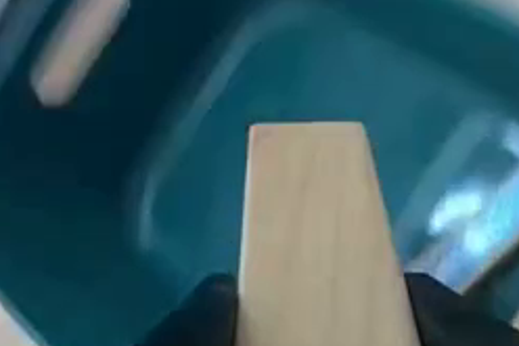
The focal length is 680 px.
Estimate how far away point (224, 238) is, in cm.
25.2
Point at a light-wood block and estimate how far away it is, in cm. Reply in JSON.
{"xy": [321, 261], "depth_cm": 10.1}
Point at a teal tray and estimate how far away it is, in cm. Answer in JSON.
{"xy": [201, 166], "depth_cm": 26.1}
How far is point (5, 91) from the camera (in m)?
0.218
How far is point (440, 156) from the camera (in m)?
0.225
